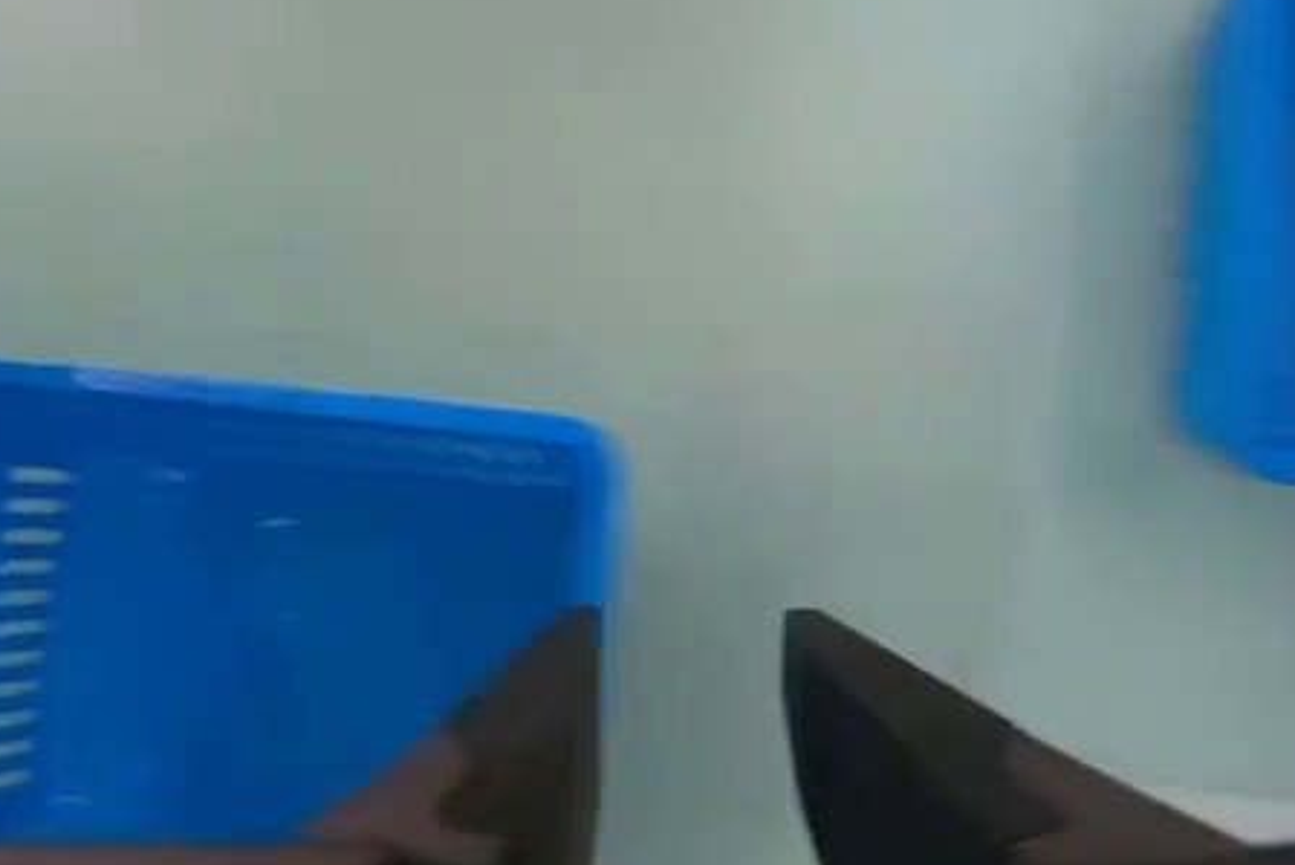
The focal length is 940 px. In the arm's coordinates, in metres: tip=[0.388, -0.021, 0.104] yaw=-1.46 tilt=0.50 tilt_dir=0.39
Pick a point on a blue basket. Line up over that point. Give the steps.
Blue basket: pixel (174, 580)
Going straight down, the gripper lands at: (725, 630)
Error right in the picture ≈ -0.131 m
Error up in the picture ≈ 0.012 m
Picture right, in the arm's axes = (cos(yaw), sin(yaw)) = (cos(-1.46), sin(-1.46)) = (0.111, -0.994)
Picture up, in the arm's axes = (-sin(yaw), cos(yaw)) = (0.994, 0.111)
Move = error right · picture right + error up · picture up = -0.131 · (0.111, -0.994) + 0.012 · (0.994, 0.111) = (-0.003, 0.132) m
Goal = tip + move = (0.388, -0.021) + (-0.003, 0.132) = (0.385, 0.111) m
Length of the move = √((-0.003)² + 0.132²) = 0.132 m
Lined up to begin with (within 0.02 m)? 0.132 ≥ 0.02, so no
